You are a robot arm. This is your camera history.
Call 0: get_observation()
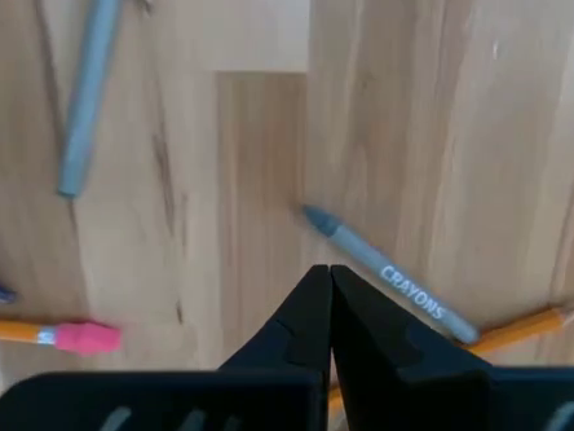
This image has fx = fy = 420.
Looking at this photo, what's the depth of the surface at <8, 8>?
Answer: Its depth is about 0.136m.
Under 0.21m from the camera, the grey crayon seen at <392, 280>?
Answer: yep
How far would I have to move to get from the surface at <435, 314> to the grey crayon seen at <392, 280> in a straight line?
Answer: About 0.024m, straight-line.
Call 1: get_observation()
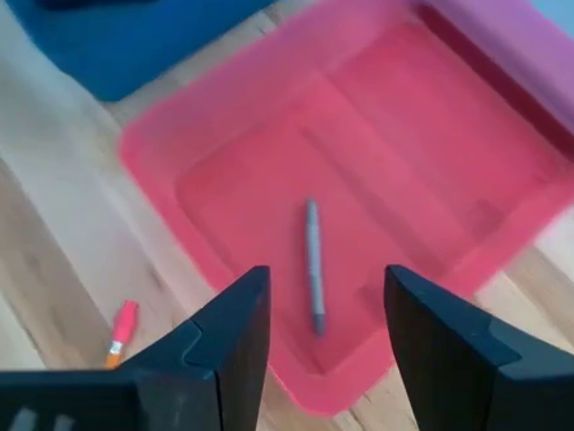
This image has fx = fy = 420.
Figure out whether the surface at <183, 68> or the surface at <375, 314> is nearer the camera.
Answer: The surface at <375, 314>, it seems.
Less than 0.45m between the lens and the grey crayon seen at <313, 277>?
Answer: yep
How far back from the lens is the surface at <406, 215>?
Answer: Around 0.282m.
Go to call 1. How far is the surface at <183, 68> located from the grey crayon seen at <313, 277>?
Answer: About 0.184m, straight-line.
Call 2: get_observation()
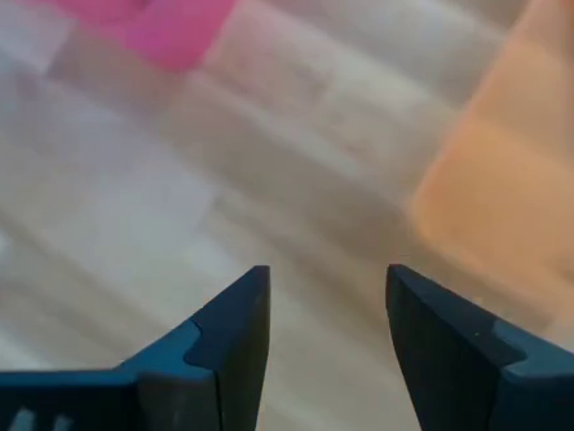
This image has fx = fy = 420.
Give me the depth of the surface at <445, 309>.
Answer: The camera is 0.078m from the surface at <445, 309>.
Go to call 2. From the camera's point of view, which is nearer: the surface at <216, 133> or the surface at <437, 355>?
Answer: That would be the surface at <437, 355>.
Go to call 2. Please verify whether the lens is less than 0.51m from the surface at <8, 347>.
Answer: yep
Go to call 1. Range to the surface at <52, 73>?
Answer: It's roughly 0.322m from the lens.
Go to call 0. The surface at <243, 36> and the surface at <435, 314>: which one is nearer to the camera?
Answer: It's the surface at <243, 36>.
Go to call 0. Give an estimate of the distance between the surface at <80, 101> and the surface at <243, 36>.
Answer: My estimate is 0.061m.
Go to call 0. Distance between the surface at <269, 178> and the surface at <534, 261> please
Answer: Around 0.109m, point to point.
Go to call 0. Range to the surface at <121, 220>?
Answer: I'd estimate 0.161m.
